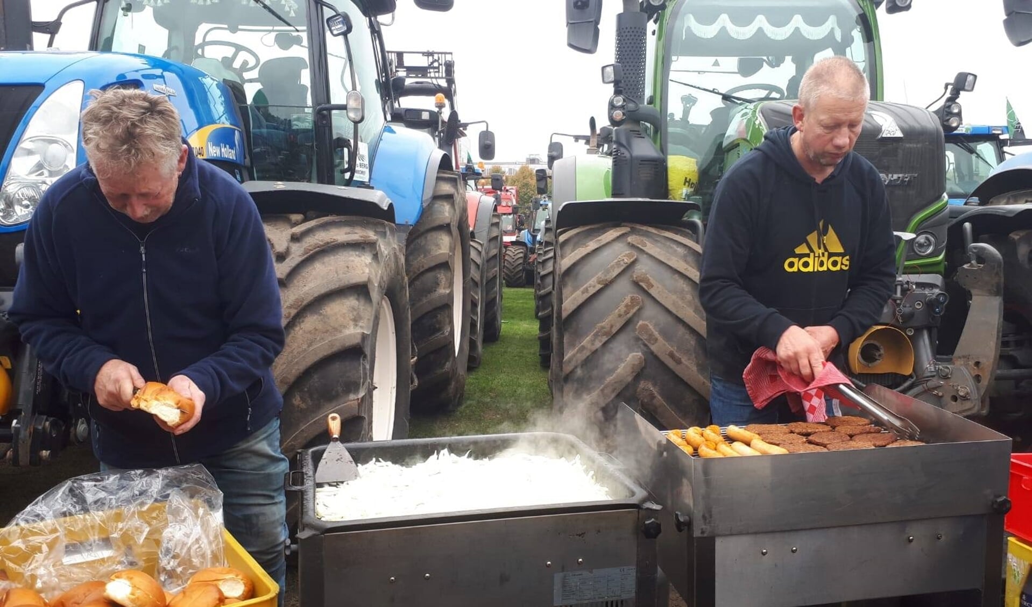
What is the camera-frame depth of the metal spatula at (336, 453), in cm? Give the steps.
Opposite edges: (337, 413), (322, 485)
Real size parallel to the image plane ≈ 20.1 cm
Apparent size = sqrt((337 - 322)^2 + (485 - 413)^2) = 74 px
Focal length ≈ 860 px
Depth = focal length * real size / apparent size = 860 * 20.1 / 74 = 233.6 cm
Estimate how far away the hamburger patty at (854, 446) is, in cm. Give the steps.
Opposite edges: (827, 446), (872, 443)
Real size parallel to the image plane ≈ 11.9 cm
Apparent size = sqrt((872 - 827)^2 + (446 - 443)^2) = 45 px
Depth = focal length * real size / apparent size = 860 * 11.9 / 45 = 227.4 cm
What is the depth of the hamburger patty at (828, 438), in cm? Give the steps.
Opposite edges: (807, 441), (850, 437)
Real size parallel to the image plane ≈ 11.8 cm
Apparent size = sqrt((850 - 807)^2 + (441 - 437)^2) = 43 px
Depth = focal length * real size / apparent size = 860 * 11.8 / 43 = 236.0 cm
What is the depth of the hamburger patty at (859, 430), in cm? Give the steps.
Opposite edges: (836, 431), (883, 428)
Real size parallel to the image plane ≈ 13.5 cm
Apparent size = sqrt((883 - 836)^2 + (431 - 428)^2) = 47 px
Depth = focal length * real size / apparent size = 860 * 13.5 / 47 = 247.0 cm
